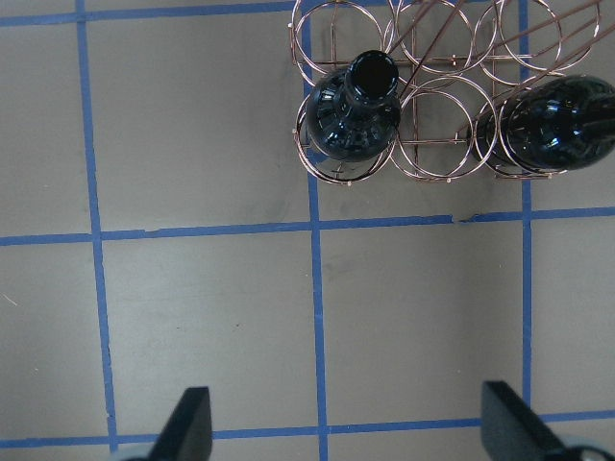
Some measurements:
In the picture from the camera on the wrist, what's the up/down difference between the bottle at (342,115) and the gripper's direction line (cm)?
12.3cm up
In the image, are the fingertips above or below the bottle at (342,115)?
below
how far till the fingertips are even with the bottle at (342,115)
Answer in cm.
15.5cm
